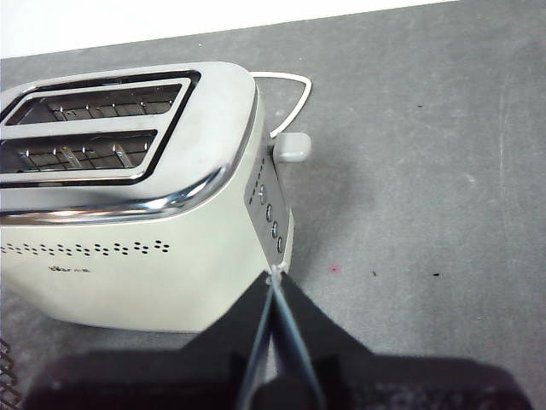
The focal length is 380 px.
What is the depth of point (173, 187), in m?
0.215
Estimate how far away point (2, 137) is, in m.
0.281
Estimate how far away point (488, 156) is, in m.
0.422
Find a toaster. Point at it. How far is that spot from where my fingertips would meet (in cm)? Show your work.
Where the fingertips would meet: pixel (279, 278), depth ≈ 13.4 cm
Toaster: pixel (147, 211), depth ≈ 21.2 cm
Forward = object depth - fingertip depth = 21.2 - 13.4 = 7.8 cm
Right of the fingertips ≈ -7.3 cm
Down from the fingertips ≈ -2.2 cm
Distance = √(forward² + right² + down²) = √(7.8² + (-7.3)² + (-2.2)²) = 10.9 cm
